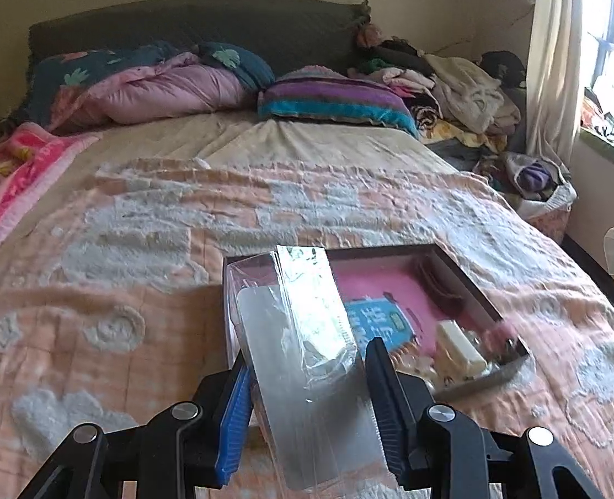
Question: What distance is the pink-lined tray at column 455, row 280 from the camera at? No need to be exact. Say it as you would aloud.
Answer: Forty-three centimetres.

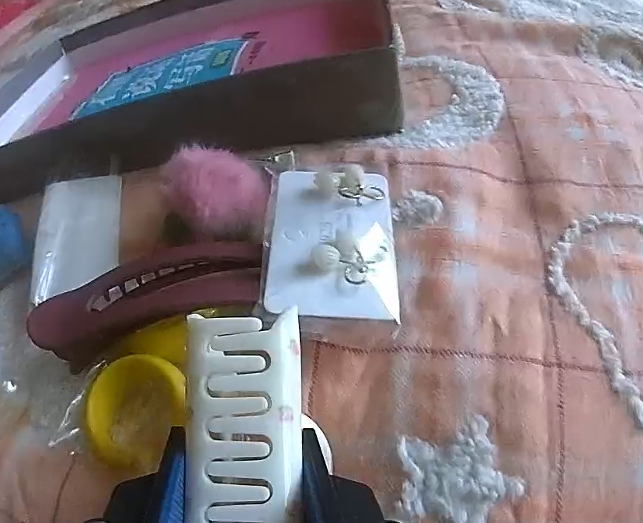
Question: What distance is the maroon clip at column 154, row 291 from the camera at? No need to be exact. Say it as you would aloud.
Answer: Fifteen centimetres.

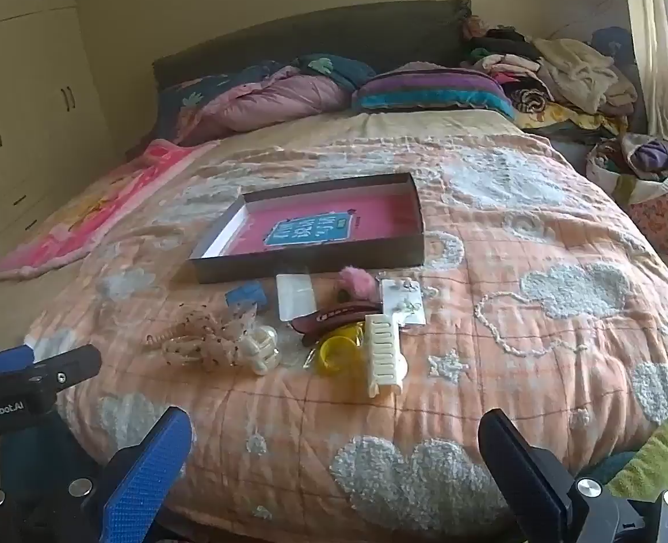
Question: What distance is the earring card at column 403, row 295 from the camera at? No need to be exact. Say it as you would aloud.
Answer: Thirty-five centimetres.

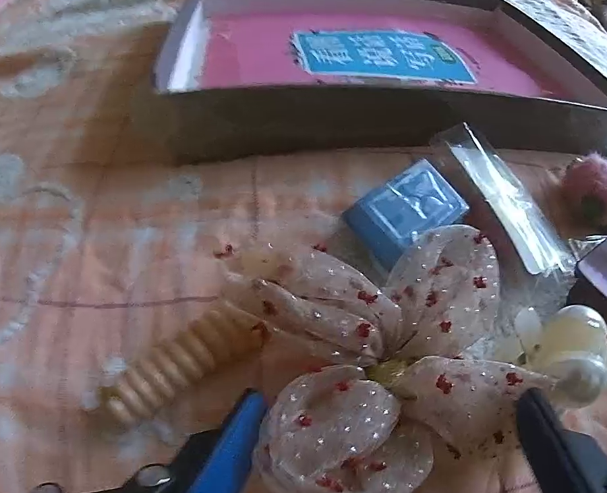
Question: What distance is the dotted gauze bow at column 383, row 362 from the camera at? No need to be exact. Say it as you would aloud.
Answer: Twelve centimetres.

